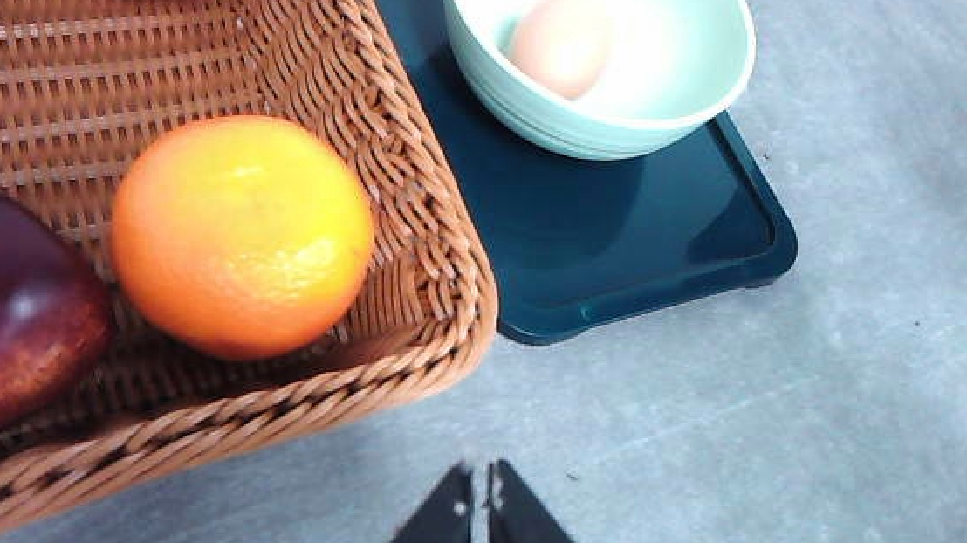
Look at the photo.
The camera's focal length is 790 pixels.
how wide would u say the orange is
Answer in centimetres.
It measures about 7.4 centimeters.

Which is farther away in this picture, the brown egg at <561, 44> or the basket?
It's the brown egg.

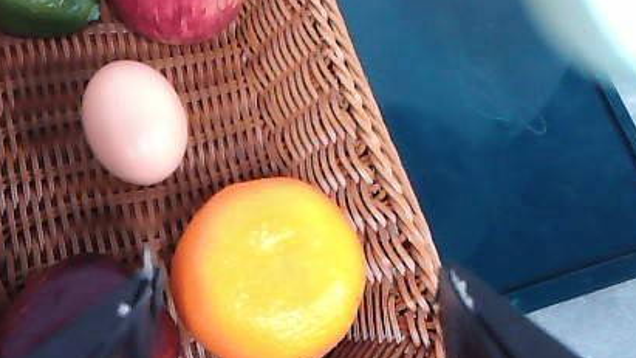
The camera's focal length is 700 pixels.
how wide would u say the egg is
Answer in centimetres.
It measures about 4.3 centimeters.

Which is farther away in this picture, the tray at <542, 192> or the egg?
It's the tray.

